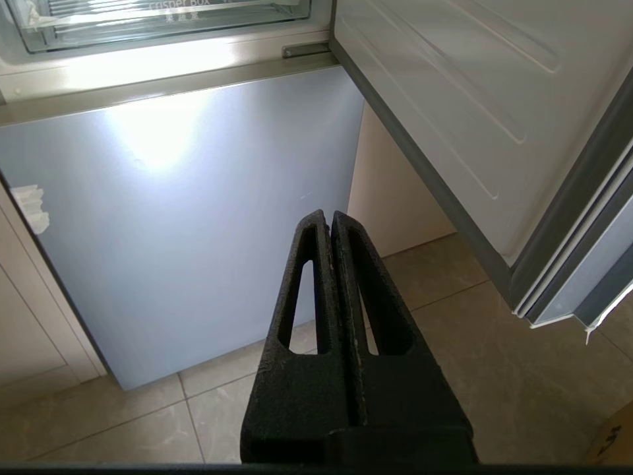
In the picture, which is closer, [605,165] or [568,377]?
[605,165]

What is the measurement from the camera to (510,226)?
0.369 meters

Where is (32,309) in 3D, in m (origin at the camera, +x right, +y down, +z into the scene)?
(-0.594, 0.149, 0.864)

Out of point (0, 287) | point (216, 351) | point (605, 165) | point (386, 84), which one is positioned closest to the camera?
point (605, 165)

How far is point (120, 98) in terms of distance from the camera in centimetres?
61.3

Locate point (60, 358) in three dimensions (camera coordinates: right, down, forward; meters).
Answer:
(-0.616, 0.291, 0.996)

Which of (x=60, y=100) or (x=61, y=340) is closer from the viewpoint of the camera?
(x=60, y=100)

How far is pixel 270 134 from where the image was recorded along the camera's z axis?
0.755 meters

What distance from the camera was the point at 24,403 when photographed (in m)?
1.038

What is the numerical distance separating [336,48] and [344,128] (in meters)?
0.157

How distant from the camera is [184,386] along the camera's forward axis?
1.103 meters

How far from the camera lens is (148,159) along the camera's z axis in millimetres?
677

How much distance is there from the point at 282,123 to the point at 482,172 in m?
0.439

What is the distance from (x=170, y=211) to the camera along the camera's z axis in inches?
30.03

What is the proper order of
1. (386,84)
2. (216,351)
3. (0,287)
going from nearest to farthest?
(386,84) → (0,287) → (216,351)

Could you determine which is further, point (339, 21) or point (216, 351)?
point (216, 351)

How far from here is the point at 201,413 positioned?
3.476 feet

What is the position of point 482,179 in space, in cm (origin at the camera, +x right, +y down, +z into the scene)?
(14.9, -5.3, 39.3)

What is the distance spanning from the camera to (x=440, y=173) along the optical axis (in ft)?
1.491

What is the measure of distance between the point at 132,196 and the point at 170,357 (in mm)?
503

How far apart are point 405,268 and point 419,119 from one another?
38.78 inches

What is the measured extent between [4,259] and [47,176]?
0.867 feet

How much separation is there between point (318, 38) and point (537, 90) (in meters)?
0.511
